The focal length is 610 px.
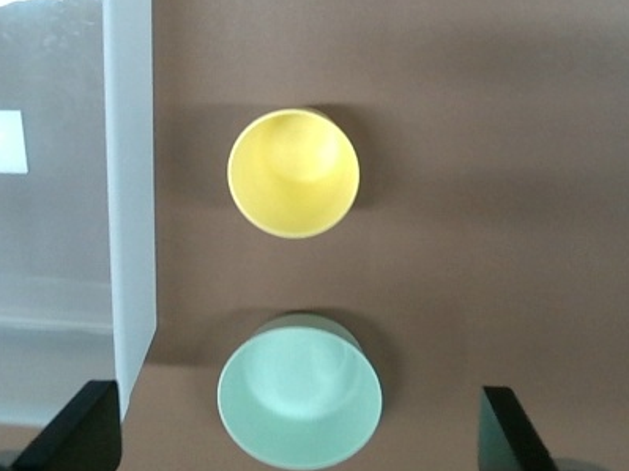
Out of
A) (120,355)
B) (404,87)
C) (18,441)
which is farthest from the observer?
(18,441)

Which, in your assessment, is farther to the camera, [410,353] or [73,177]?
[410,353]

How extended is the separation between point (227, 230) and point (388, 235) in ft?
0.391

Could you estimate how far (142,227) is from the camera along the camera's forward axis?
1.375 feet

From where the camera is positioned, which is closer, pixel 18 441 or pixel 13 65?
pixel 13 65

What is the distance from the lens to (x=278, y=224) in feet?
1.249

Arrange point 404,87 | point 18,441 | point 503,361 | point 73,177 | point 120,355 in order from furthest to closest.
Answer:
point 18,441, point 503,361, point 73,177, point 404,87, point 120,355

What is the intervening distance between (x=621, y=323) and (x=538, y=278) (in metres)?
0.079

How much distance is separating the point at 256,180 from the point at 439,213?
0.456 feet

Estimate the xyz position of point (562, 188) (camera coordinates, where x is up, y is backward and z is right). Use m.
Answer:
(0.034, -0.434, 0.180)

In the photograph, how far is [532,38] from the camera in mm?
399

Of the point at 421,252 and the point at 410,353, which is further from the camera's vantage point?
the point at 410,353

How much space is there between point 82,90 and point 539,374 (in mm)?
406

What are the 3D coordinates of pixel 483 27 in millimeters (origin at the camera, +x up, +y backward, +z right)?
(140, -398, 114)

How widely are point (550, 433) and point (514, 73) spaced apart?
0.297m

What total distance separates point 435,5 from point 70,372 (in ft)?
1.180

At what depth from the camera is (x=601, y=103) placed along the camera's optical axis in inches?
16.20

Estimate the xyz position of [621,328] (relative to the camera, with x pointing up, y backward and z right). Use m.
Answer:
(-0.072, -0.470, 0.239)

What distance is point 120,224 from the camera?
36.2cm

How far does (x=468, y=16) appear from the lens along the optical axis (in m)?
0.396

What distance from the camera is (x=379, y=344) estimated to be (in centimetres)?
48.5

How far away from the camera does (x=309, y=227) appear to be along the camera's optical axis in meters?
0.381

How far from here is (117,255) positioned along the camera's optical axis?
0.362m
